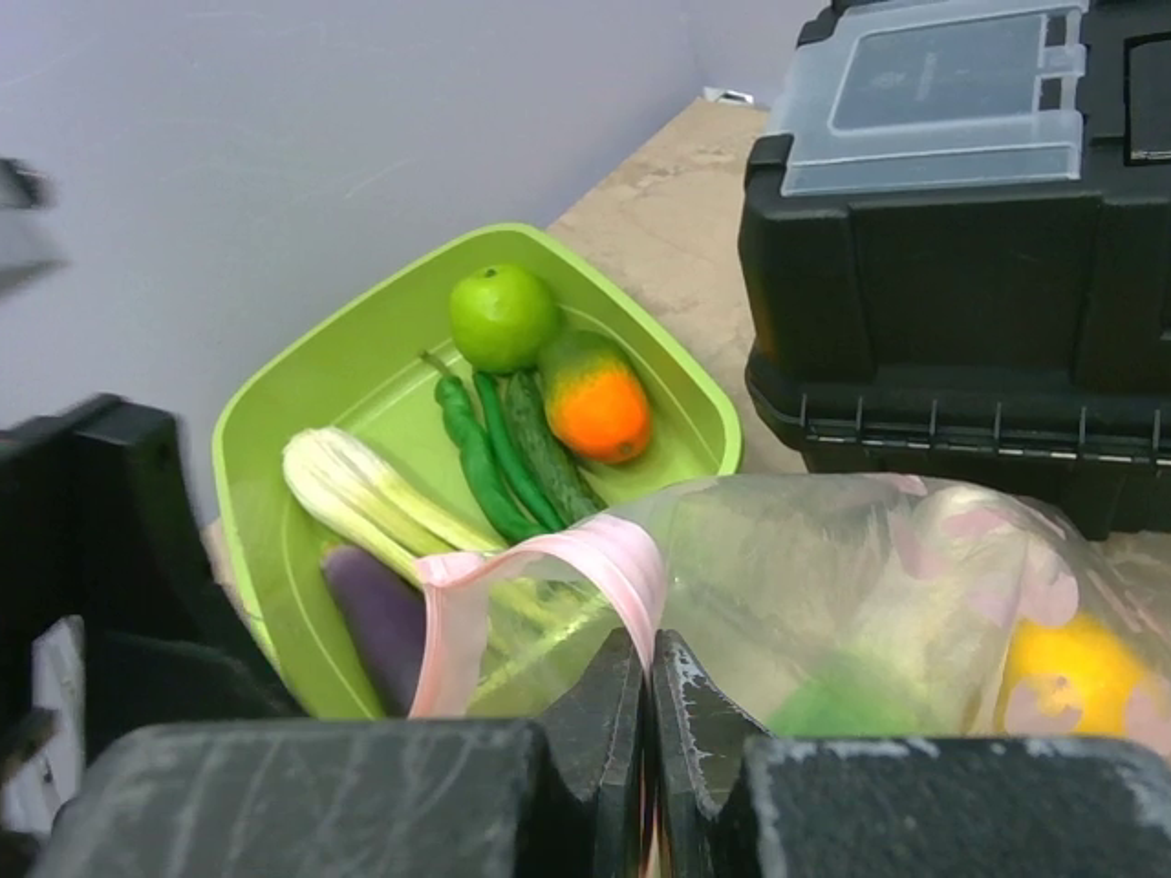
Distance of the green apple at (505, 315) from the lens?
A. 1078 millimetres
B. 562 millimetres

B. 562 millimetres

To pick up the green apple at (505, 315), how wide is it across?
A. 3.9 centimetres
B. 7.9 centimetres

B. 7.9 centimetres

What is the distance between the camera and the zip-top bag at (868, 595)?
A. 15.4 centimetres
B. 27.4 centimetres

B. 27.4 centimetres

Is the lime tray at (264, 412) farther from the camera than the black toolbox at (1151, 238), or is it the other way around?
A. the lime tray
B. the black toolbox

A. the lime tray

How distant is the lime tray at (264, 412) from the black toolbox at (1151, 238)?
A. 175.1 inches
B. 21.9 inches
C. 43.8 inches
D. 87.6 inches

B. 21.9 inches

